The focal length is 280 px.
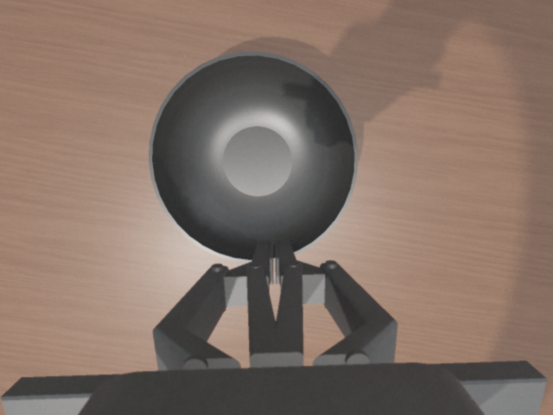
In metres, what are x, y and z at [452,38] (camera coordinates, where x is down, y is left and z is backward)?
(-0.159, -0.166, -0.261)

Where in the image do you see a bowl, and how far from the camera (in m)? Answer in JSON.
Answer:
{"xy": [252, 155], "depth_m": 0.281}

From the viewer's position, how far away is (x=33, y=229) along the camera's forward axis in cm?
30.2

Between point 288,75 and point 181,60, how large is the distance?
4.32 inches

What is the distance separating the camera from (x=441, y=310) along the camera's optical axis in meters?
0.33

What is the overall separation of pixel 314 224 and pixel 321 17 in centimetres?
19.2

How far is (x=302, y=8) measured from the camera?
0.26 m

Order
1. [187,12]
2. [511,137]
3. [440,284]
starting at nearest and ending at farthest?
[187,12] < [511,137] < [440,284]

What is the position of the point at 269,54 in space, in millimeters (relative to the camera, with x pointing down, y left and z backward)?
(-118, 6, -213)

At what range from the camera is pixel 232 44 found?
0.858 ft

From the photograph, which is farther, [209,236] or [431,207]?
[431,207]

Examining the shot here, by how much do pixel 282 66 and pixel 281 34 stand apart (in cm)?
6.1

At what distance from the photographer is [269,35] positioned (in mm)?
260

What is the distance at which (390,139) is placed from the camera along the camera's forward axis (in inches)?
11.10

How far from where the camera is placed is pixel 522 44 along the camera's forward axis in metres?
0.26

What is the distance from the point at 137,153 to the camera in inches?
11.18

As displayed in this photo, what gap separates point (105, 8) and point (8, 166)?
0.19 metres
